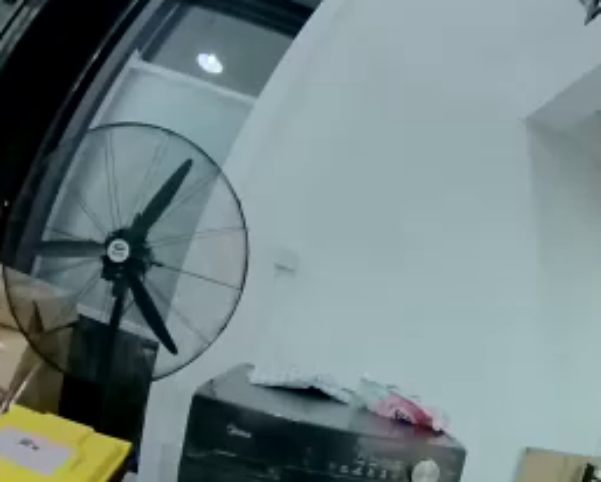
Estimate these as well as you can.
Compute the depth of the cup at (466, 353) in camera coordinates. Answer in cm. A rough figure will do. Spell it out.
Cup not found
Give the pixel coordinates of any machine.
(302, 476)
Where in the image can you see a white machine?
Not in view
